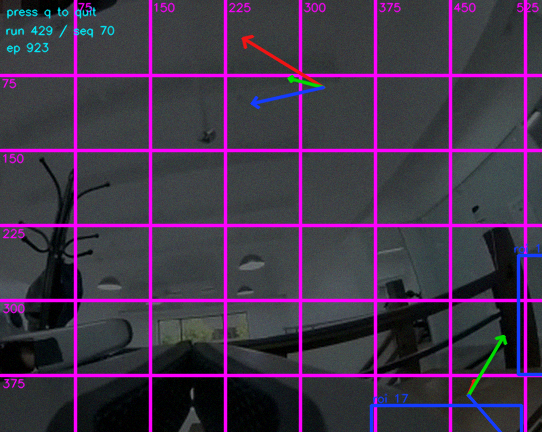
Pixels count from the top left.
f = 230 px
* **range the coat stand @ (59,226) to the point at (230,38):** 2.91 metres
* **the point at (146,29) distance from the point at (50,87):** 1.57 metres
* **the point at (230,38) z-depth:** 2.48 metres
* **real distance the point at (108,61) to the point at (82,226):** 4.27 metres
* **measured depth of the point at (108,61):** 2.12 metres
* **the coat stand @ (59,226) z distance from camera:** 0.69 metres
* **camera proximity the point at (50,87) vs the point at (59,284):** the point at (59,284)
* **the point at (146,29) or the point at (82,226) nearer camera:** the point at (146,29)
